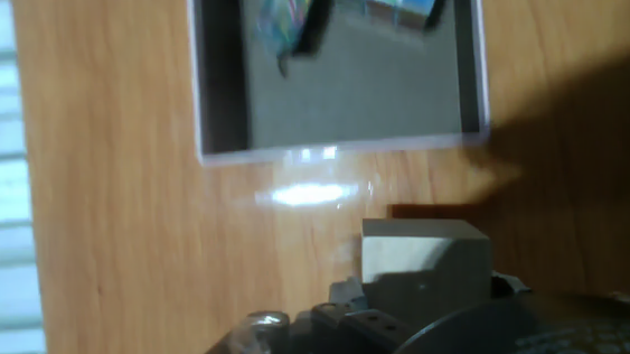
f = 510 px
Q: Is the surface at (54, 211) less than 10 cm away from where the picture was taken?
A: No
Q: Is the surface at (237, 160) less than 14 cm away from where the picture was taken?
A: No
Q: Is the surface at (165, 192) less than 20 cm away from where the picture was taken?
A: No
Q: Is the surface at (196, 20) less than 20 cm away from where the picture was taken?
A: No
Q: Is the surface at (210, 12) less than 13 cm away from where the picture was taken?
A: No
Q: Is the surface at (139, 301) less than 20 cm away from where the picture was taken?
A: No
